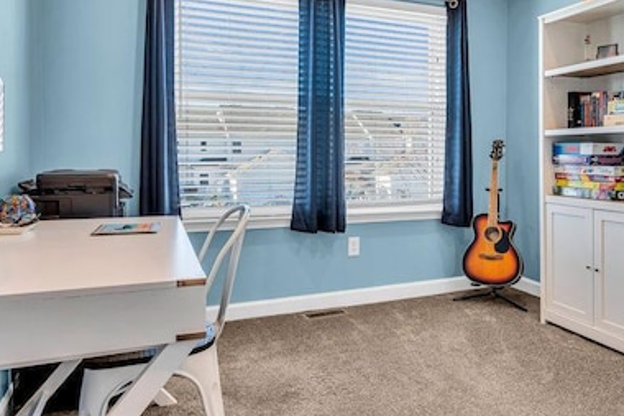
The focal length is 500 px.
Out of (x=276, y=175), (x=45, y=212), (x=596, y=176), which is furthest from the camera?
(x=276, y=175)

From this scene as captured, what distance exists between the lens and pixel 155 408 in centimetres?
222

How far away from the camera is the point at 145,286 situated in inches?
43.2

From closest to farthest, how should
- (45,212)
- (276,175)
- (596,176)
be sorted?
(45,212) → (596,176) → (276,175)

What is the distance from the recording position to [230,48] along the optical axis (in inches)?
120

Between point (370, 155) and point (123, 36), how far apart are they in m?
1.70

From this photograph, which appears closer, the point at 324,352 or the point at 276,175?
the point at 324,352

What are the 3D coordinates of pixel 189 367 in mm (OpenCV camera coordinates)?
(-370, 480, 1650)

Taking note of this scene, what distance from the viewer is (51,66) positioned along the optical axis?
273cm

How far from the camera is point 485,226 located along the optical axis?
11.2 ft

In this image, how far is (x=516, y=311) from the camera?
3250 mm

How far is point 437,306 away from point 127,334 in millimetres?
2624

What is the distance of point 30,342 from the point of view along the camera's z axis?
106 cm

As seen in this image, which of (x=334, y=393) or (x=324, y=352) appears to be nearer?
(x=334, y=393)

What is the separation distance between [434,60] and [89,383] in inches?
117

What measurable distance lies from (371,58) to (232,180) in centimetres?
126

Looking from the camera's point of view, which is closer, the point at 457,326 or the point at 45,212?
the point at 45,212

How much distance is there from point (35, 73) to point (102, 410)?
6.15 feet

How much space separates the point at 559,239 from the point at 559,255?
0.10 m

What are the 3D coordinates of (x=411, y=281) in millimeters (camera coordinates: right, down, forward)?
(715, 512, 3620)

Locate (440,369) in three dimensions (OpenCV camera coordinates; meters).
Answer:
(0.63, 0.76, 2.48)

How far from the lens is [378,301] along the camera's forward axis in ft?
11.5

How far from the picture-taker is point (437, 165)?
3.66 m
